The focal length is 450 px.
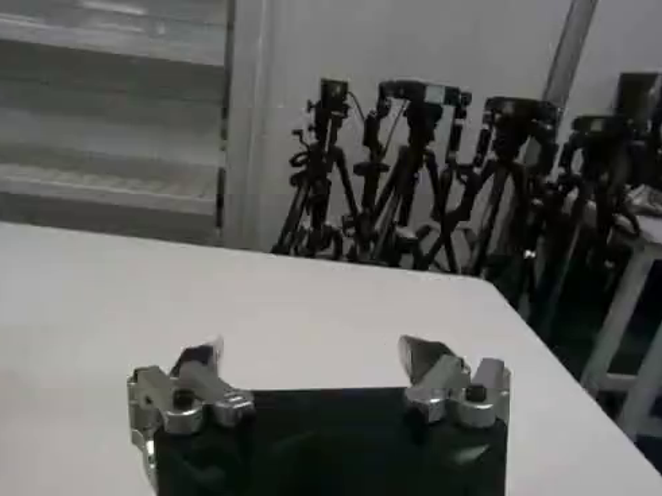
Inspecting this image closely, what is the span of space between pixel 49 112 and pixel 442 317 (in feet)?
4.617

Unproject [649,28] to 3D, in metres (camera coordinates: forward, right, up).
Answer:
(1.591, 1.081, 0.745)

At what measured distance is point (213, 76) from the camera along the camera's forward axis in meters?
1.373

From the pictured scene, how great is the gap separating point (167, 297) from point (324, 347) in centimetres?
20.1

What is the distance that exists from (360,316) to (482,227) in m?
0.828

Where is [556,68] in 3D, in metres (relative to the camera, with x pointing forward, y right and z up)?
(1.611, 0.785, 0.628)

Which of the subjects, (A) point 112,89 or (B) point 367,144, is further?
(A) point 112,89

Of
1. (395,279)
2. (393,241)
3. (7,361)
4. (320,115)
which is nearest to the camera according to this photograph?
(7,361)

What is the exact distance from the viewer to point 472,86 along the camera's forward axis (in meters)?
1.626

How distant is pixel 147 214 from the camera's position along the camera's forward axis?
1474 millimetres

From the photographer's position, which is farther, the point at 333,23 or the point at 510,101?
the point at 333,23

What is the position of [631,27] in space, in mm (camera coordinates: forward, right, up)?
(1585, 1021, 749)

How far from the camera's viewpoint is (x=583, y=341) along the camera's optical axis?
152.0cm

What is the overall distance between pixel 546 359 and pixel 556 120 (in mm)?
822

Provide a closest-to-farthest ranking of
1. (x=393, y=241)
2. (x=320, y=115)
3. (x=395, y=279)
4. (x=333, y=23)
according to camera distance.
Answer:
(x=395, y=279) → (x=320, y=115) → (x=393, y=241) → (x=333, y=23)

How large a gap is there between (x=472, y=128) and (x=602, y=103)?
49.1 cm

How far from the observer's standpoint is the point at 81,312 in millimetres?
466

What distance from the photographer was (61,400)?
0.343m

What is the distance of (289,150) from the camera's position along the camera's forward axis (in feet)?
5.262

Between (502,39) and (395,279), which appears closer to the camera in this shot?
(395,279)

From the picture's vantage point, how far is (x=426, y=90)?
1.216 m

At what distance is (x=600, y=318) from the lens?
1.447 m

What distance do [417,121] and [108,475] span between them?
3.772 feet
